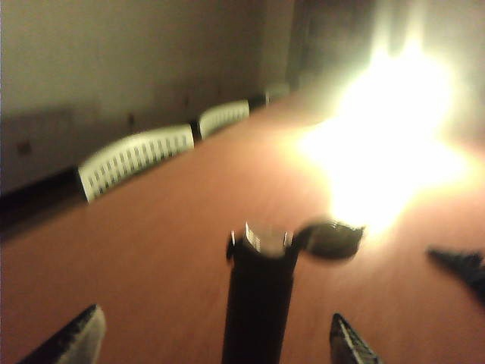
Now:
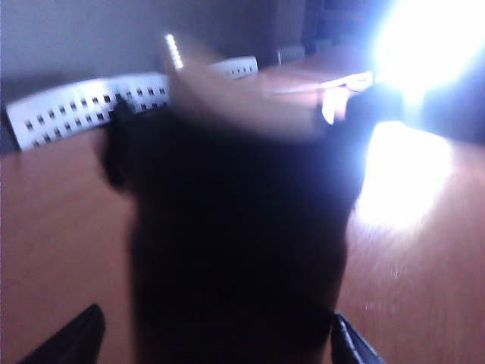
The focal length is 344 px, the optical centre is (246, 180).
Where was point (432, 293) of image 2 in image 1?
[365, 296]
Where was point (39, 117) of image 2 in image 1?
[96, 174]
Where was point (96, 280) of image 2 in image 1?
[173, 294]
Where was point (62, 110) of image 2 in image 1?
[109, 166]
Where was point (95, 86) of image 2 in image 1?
[130, 144]
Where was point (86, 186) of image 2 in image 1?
[144, 230]
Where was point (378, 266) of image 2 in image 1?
[336, 281]
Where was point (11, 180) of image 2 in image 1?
[91, 227]
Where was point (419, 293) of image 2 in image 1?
[358, 297]
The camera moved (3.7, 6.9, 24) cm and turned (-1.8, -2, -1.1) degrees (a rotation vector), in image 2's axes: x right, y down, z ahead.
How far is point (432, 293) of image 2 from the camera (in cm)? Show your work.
Match in image 1: (365, 296)
Lens distortion: small
Without the rotation = (365, 296) rotated by (1.8, 2, 1.1) degrees = (375, 288)
Parallax in x = 375 − 432 = -57 px
Pixels from centre = 375 − 246 = 129 px
Depth = (focal length × move right − pixels from centre × move ahead) ÷ parallax = (344 × 3.7 − 129 × 24) ÷ (-57) = (1272.8 − 3096) ÷ (-57) = -1823.2 ÷ (-57) = 32.0 cm
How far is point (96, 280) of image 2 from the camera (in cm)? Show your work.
Match in image 1: (173, 294)
Lens distortion: small
Without the rotation = (173, 294) rotated by (1.8, 2, 1.1) degrees = (184, 280)
Parallax in x = 184 − 96 = 88 px
Pixels from centre = 184 − 246 = -62 px
Depth = (focal length × move right − pixels from centre × move ahead) ÷ parallax = (344 × 3.7 − (-62) × 24) ÷ 88 = (1272.8 − (-1488)) ÷ 88 = 2760.8 ÷ 88 = 31.4 cm
